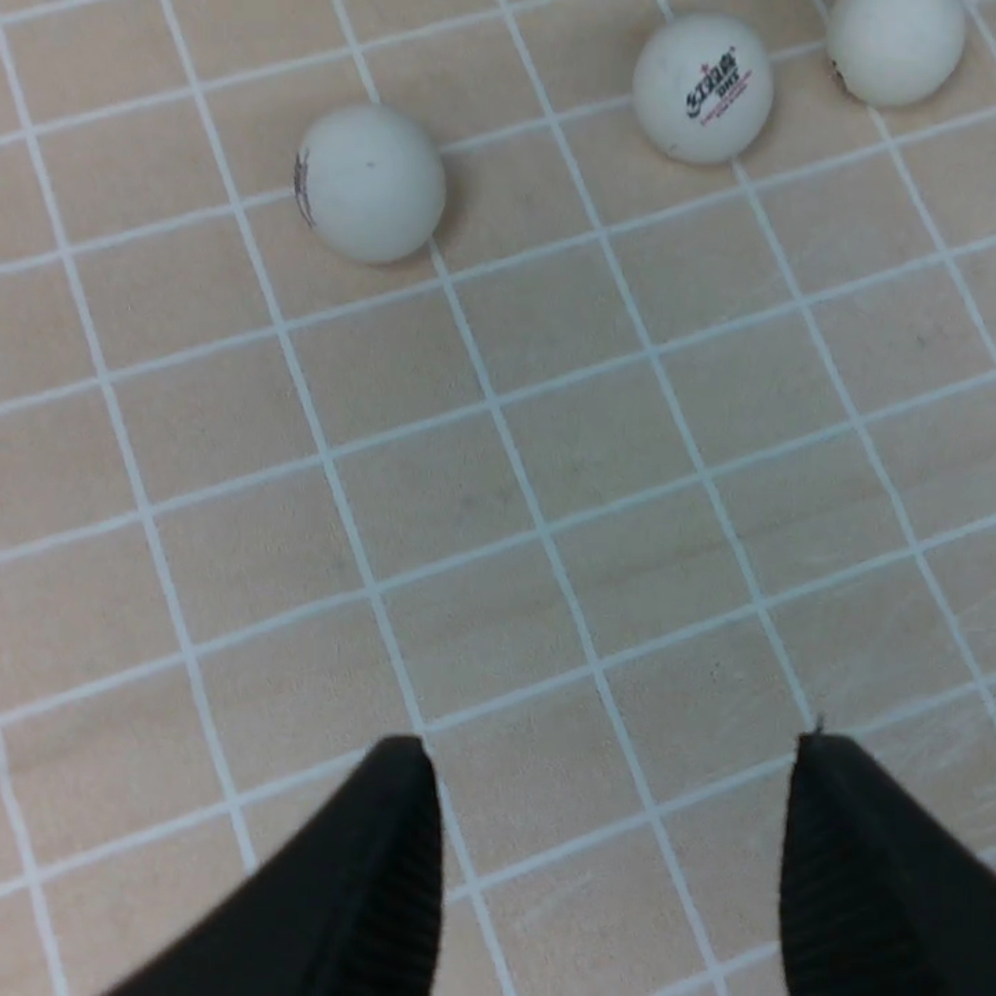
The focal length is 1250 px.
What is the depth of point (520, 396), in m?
0.35
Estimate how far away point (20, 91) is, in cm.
36.0
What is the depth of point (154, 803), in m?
0.30
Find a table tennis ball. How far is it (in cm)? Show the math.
Pixel: (700, 87)
Opposite edges: (632, 89), (772, 89)
Span in pixels = 772 - 632 = 140 px
True span ≈ 3.9 cm
Distance from the camera = focal length × true span / span in pixels = 1250 × 3.9 / 140 = 34.8 cm
